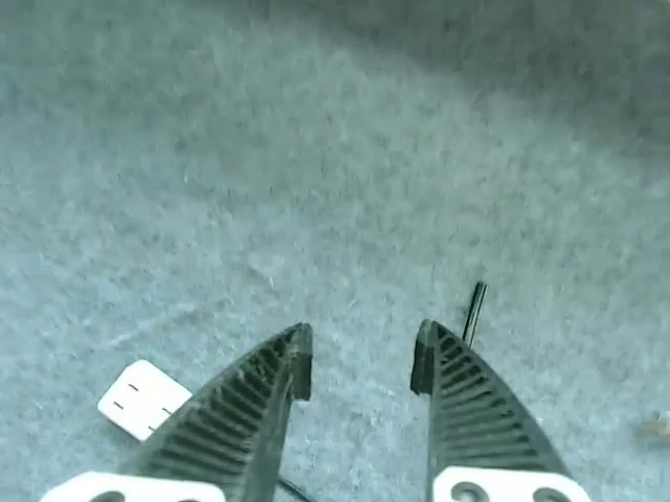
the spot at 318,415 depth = 265 millimeters
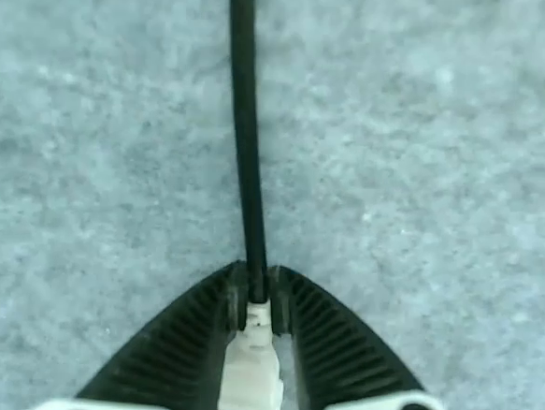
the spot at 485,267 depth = 116 millimeters
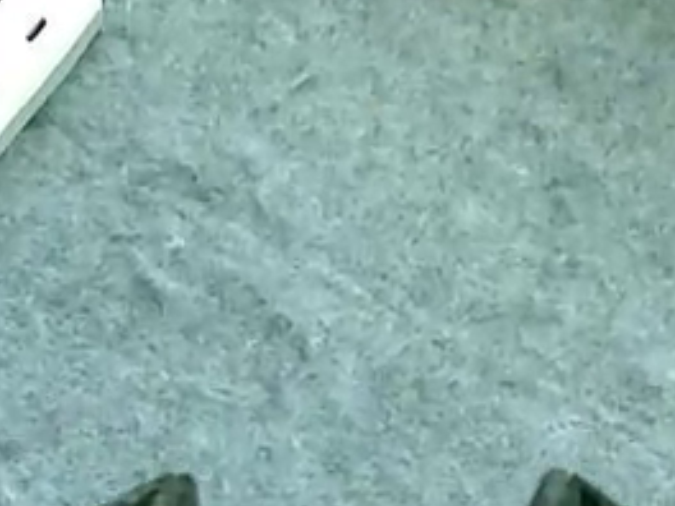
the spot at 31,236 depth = 287 millimeters
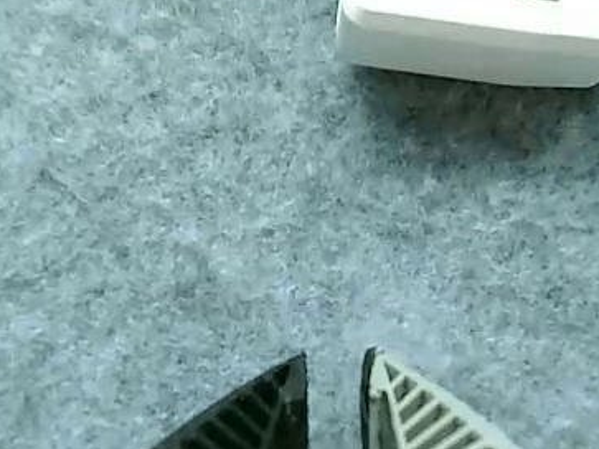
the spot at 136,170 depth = 136 millimeters
